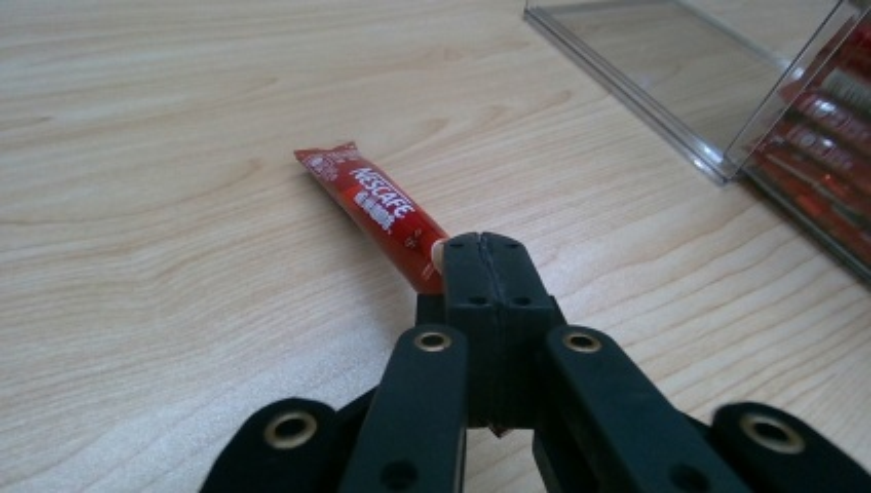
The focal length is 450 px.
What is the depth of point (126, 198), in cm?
17.0
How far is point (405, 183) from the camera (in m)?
0.193
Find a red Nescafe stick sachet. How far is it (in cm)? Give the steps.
Location: (385, 212)
Endpoints: (362, 226), (401, 190)
Apparent span = √((401 − 362)² + (226 − 190)²) = 53 px
Physical span ≈ 1.8 cm
Distance = focal length × physical span / apparent span = 450 × 1.8 / 53 = 15.3 cm
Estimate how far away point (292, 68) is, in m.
0.239
